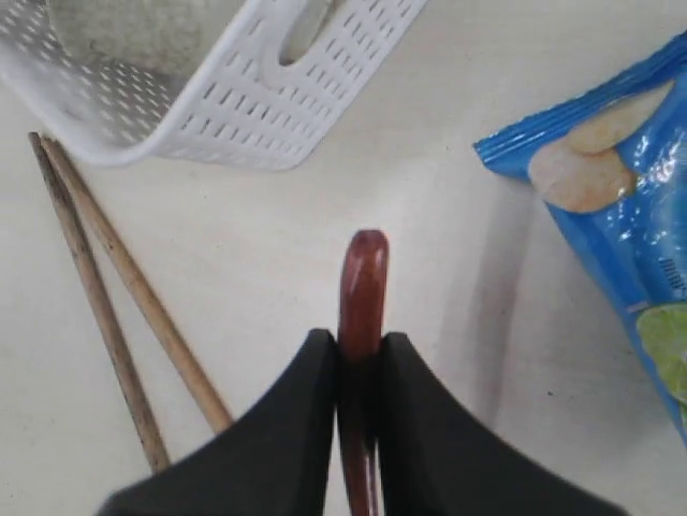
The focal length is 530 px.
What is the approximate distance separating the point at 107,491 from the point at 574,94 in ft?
0.80

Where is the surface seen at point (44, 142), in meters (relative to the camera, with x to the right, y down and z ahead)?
(-0.137, -0.043, 0.246)

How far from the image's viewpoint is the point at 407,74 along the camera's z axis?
0.19 m

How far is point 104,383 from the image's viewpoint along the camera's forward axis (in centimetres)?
23.3

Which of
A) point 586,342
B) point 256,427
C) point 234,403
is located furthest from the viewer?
point 234,403

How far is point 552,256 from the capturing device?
0.18 m

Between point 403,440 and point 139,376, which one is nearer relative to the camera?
point 403,440

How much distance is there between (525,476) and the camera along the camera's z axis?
0.210ft

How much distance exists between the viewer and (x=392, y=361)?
10.0 centimetres

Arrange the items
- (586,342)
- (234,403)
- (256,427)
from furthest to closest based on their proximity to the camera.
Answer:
(234,403) → (586,342) → (256,427)

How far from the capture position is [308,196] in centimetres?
20.4

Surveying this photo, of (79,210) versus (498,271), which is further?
(79,210)

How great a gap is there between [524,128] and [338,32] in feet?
0.21

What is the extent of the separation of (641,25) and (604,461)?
0.455ft

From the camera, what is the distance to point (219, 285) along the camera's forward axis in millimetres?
216

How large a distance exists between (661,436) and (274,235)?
0.482ft

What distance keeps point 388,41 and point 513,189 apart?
67 millimetres

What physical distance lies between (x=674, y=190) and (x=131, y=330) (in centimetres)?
20.5

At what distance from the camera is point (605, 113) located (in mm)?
143

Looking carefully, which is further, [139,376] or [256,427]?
[139,376]

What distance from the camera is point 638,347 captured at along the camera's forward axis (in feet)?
0.47

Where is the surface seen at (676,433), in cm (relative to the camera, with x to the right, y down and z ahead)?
(10.3, 6.1, 16.4)

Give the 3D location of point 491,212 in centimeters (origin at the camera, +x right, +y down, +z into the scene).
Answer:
(5.1, -0.8, 18.3)
